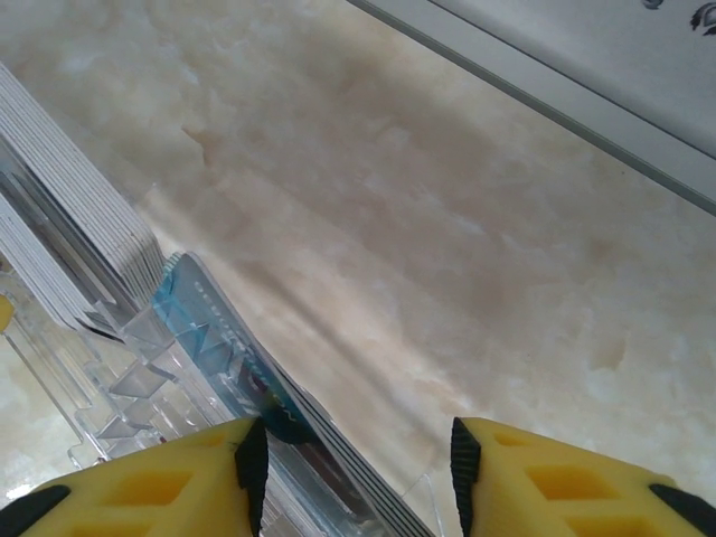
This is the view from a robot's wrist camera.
> What's the depth of the surface at <659, 412> in this frame?
[A] 18.8 cm [B] 26.5 cm
A
> Which one's further back, the surface at <519, 403> or the surface at <131, 238>?
[A] the surface at <131, 238> [B] the surface at <519, 403>
B
> What depth would a depth sensor at the camera report for the surface at <680, 92>?
[A] 60.7 cm [B] 34.8 cm [C] 19.9 cm
C
> Can you tell how far the surface at <596, 333> is from the camera?
[A] 9.9 cm [B] 19.7 cm
B
> Please report the distance between the lens and the surface at <126, 54>.
[A] 25.2 cm [B] 12.3 cm
A
